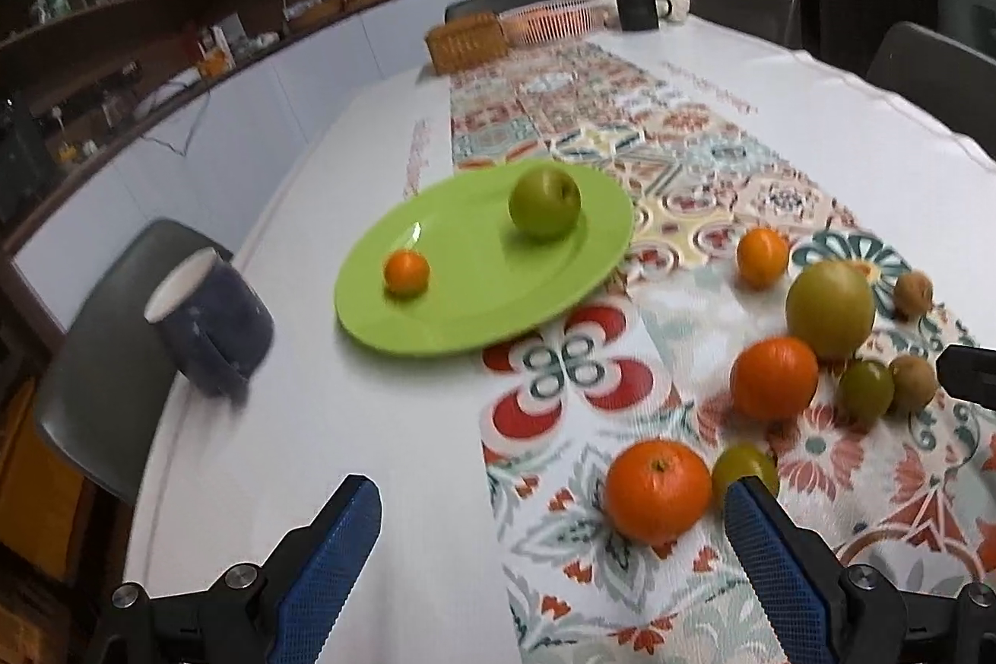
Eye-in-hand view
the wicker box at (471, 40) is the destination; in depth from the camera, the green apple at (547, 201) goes farther
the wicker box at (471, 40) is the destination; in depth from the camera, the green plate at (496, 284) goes farther
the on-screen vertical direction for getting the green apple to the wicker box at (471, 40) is up
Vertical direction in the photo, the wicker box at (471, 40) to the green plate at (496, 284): down.
